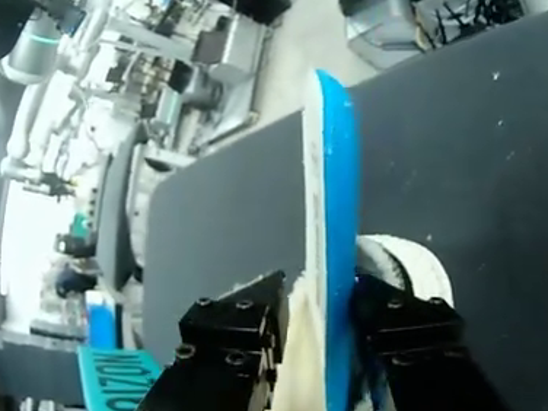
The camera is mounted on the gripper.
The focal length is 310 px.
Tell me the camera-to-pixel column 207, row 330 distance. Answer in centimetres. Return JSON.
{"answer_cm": 8.1}
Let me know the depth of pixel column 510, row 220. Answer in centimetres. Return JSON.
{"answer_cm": 11.9}
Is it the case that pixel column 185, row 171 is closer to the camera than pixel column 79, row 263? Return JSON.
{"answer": true}
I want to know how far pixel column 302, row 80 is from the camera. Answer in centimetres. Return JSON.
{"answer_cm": 150.2}
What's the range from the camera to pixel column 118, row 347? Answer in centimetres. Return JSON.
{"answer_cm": 116.9}
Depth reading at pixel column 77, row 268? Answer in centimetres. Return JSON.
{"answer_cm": 419.3}
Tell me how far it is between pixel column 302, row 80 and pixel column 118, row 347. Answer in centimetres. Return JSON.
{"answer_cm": 159.3}
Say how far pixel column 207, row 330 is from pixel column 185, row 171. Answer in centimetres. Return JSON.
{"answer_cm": 45.4}
